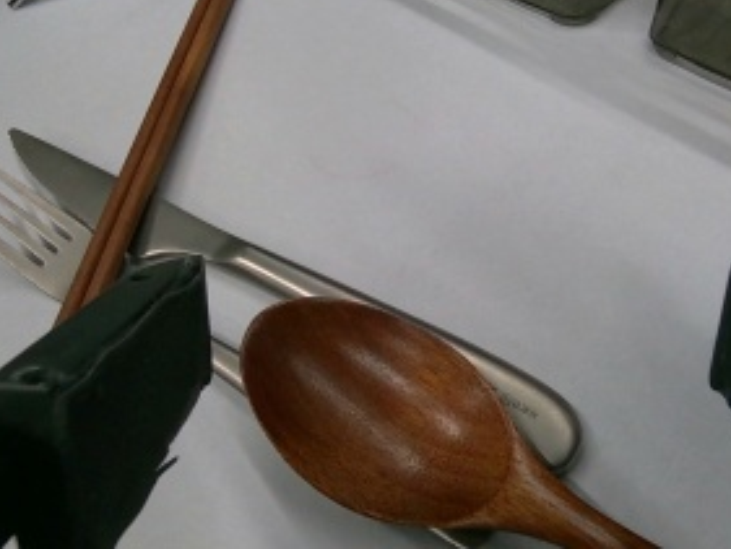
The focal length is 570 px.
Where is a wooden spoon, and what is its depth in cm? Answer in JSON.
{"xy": [373, 404], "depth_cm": 12.2}
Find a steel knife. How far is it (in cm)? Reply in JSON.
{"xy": [243, 258], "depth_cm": 16.9}
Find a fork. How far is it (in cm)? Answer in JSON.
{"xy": [9, 225], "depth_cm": 19.9}
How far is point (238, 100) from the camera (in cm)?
22.5
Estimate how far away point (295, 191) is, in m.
0.189
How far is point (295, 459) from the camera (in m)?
0.120
